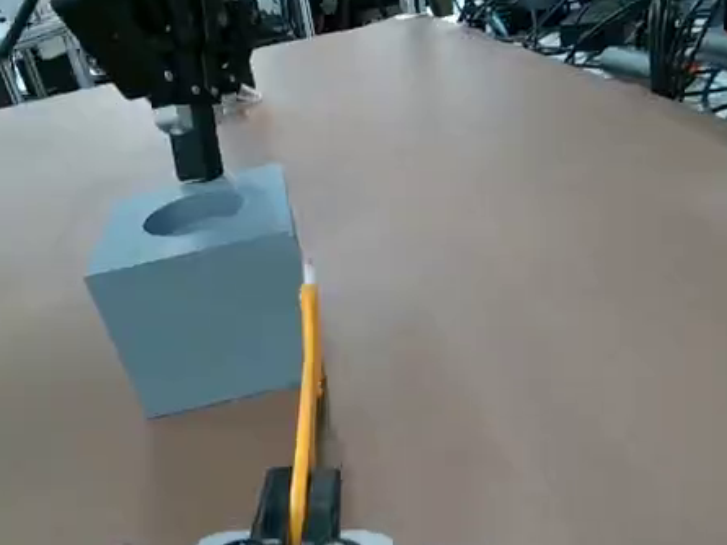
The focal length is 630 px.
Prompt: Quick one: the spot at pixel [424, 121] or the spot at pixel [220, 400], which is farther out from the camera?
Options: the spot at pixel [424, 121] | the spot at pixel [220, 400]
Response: the spot at pixel [424, 121]

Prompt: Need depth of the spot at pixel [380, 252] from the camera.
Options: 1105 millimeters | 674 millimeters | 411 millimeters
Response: 411 millimeters

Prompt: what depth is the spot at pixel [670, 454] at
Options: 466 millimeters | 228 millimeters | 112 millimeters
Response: 228 millimeters

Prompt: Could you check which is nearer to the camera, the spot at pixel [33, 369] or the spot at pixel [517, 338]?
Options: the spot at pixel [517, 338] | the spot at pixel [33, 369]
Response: the spot at pixel [517, 338]

